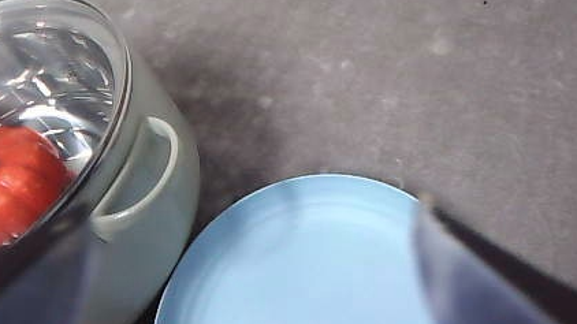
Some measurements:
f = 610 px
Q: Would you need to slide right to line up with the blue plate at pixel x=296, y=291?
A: yep
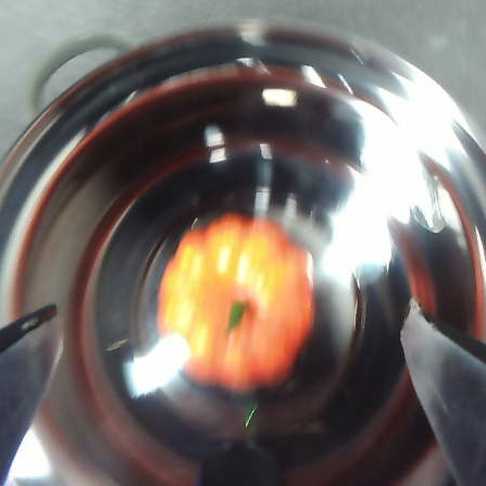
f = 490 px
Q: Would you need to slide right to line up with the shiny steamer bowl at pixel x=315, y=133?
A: yep
